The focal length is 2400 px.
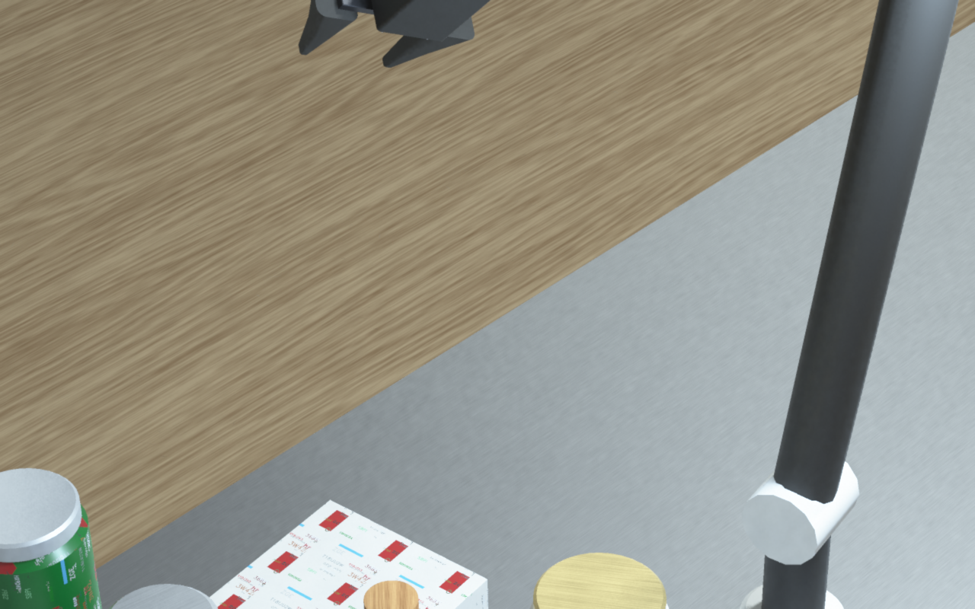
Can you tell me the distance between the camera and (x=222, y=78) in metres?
3.901

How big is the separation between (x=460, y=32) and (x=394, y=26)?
0.231 feet

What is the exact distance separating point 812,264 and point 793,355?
0.125 m

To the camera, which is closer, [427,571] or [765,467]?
[427,571]

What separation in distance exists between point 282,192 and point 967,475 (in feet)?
6.608

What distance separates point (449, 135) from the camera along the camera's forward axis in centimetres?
374.6

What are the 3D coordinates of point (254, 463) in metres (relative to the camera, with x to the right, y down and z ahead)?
(-0.300, 0.206, 3.101)

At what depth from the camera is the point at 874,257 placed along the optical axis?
4.492 feet

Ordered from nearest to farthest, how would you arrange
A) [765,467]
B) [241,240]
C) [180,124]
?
1. [765,467]
2. [241,240]
3. [180,124]

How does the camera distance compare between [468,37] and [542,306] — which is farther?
[542,306]

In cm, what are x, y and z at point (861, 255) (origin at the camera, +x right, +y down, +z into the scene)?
(21.3, -2.8, 136.8)

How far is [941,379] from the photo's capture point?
183.2 centimetres

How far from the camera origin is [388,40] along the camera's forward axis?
13.097ft

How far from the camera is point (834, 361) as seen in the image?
4.658 ft

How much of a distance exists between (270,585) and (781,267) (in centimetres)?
57.4

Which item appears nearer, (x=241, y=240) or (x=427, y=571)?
(x=427, y=571)

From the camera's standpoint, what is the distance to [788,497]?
4.882 feet

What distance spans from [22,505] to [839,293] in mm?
524

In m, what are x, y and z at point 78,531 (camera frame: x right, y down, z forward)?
(-0.257, 0.142, 1.506)

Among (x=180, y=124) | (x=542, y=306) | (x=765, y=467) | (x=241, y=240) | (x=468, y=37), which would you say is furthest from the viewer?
(x=180, y=124)

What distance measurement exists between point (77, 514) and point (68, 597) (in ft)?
0.179

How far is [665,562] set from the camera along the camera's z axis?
1.670 metres

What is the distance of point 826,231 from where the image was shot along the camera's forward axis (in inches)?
78.65
